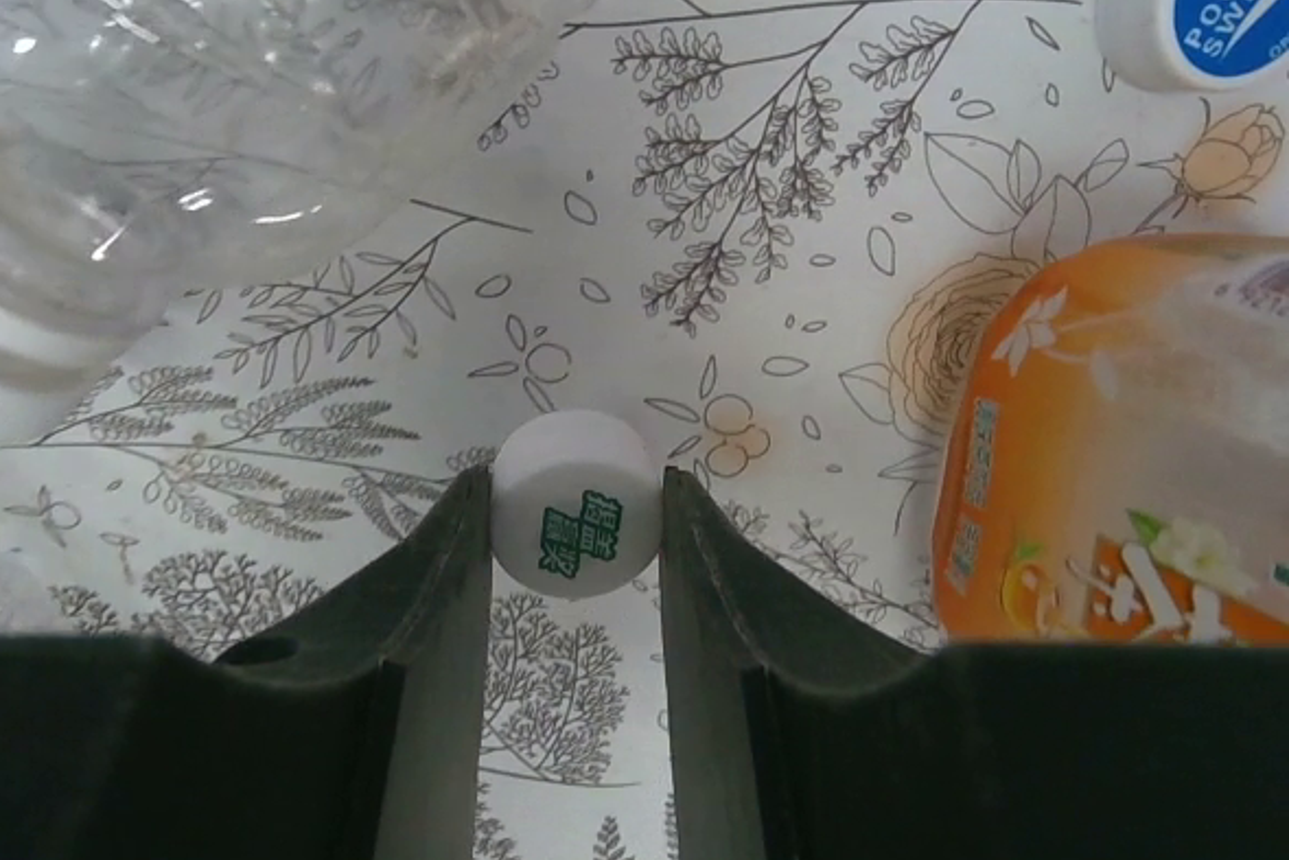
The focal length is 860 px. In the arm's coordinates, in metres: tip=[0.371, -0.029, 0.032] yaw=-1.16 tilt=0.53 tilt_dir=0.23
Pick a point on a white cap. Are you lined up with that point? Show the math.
White cap: at (576, 478)
Spot straight below the gripper: (581, 487)
Error right in the image ≈ -0.002 m
Error up in the image ≈ 0.007 m
Image right, in the arm's axes = (cos(yaw), sin(yaw)) = (cos(-1.16), sin(-1.16)) = (0.399, -0.917)
Image up, in the arm's axes = (-sin(yaw), cos(yaw)) = (0.917, 0.399)
Move = error right × image right + error up × image up = -0.002 × (0.399, -0.917) + 0.007 × (0.917, 0.399) = (0.006, 0.005) m
Goal = tip + move = (0.371, -0.029) + (0.006, 0.005) = (0.377, -0.024) m
Length of the move = √(0.006² + 0.005²) = 0.008 m
Lined up (within 0.02 m)? 0.008 < 0.02, so yes
